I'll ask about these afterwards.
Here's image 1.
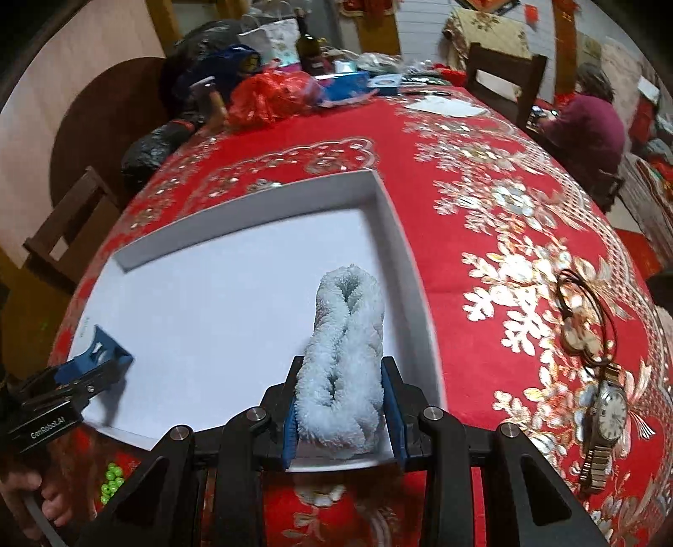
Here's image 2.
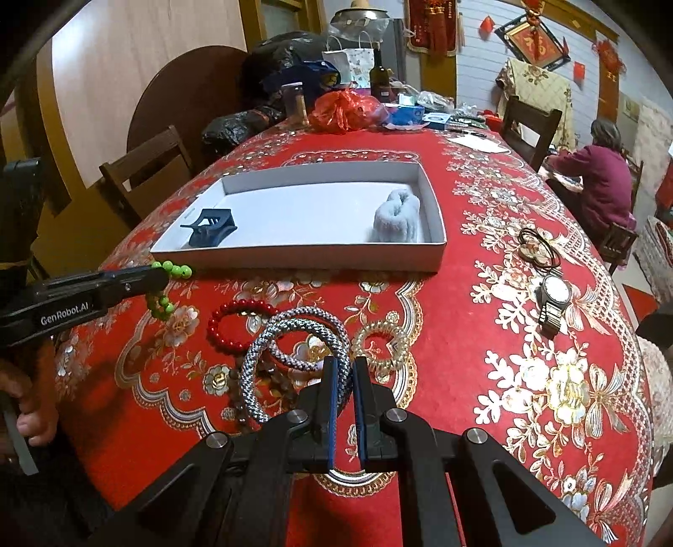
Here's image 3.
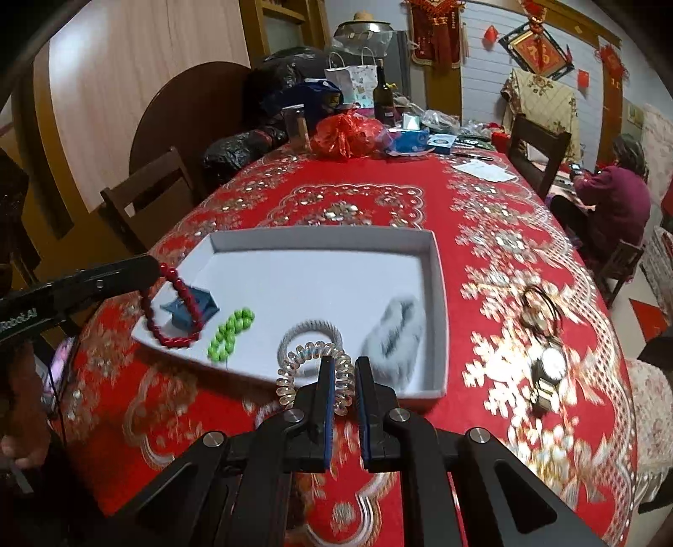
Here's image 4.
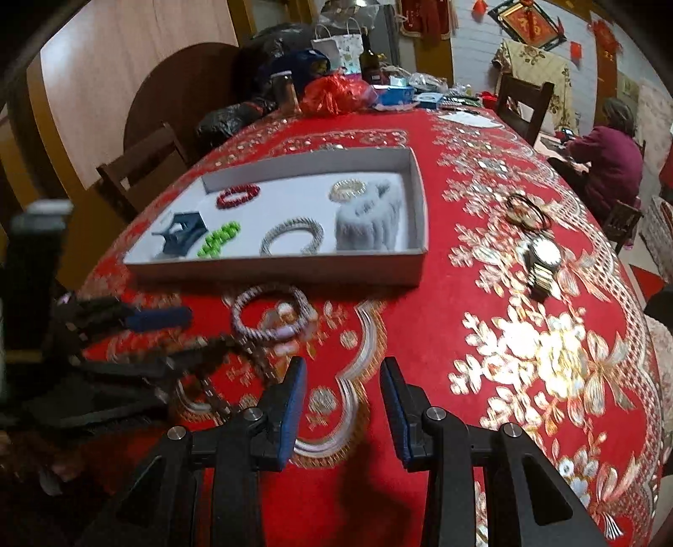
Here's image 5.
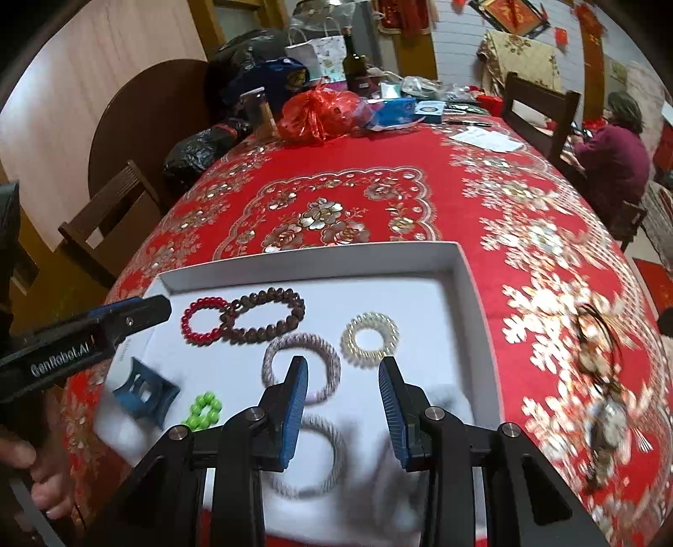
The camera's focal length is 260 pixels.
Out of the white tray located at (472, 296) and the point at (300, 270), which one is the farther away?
the point at (300, 270)
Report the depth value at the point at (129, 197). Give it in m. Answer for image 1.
0.641 m
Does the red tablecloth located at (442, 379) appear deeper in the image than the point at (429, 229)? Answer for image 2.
no
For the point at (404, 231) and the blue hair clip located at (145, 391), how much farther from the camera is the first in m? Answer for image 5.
0.088 m
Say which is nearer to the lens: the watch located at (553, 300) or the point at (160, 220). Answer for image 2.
the watch located at (553, 300)
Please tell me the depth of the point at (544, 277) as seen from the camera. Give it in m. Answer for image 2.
0.194 m
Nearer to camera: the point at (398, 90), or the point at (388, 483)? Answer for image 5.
the point at (388, 483)
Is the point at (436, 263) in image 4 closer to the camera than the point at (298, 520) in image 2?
no
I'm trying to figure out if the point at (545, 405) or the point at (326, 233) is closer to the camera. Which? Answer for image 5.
the point at (545, 405)
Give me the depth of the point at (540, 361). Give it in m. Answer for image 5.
0.150 m
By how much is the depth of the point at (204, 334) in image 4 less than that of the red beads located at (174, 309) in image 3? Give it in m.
0.073 m
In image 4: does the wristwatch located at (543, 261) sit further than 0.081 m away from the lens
yes
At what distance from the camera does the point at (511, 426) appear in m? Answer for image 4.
0.065 m
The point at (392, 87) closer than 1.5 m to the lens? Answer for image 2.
yes
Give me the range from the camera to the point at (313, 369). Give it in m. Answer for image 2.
0.169 m
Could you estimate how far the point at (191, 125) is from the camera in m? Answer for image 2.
0.833 m
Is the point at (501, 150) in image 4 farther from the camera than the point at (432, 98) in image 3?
no
